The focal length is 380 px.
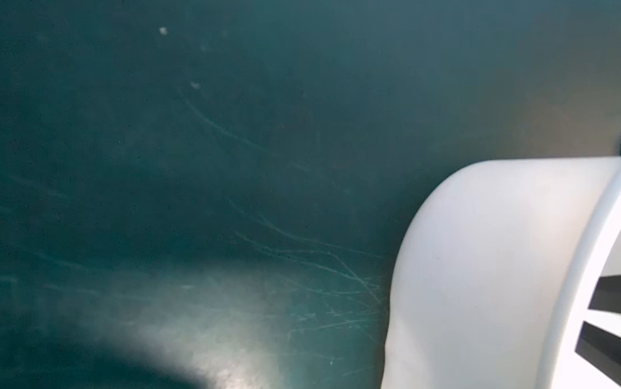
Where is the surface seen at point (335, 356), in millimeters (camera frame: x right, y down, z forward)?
(8, 48, 117)

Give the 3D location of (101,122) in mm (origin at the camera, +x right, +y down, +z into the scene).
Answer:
(-37, -11, 83)

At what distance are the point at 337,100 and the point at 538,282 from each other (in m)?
0.065

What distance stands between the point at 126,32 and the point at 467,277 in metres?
0.086

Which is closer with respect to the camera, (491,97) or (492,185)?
(492,185)

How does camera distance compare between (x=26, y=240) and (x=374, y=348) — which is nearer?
(x=26, y=240)

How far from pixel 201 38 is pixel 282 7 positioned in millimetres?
19

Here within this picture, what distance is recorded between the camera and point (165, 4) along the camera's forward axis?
3.37 inches

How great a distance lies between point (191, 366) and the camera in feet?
0.318

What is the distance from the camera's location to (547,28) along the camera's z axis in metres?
0.142

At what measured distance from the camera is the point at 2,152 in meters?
0.078

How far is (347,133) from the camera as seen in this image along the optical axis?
4.23 inches

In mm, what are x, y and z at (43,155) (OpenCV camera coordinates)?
(-44, -5, 80)

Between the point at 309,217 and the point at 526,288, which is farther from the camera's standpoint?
the point at 309,217

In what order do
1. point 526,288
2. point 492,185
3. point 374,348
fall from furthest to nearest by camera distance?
point 374,348 → point 492,185 → point 526,288

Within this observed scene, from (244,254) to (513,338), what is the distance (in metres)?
0.066

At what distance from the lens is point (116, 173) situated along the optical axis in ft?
0.279

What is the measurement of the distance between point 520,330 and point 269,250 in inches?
2.49

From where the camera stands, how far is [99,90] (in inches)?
3.25

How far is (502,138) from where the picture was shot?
0.139 m

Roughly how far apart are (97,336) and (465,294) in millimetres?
81

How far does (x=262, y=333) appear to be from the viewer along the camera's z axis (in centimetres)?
10.4

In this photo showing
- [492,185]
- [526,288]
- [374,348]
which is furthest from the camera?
[374,348]
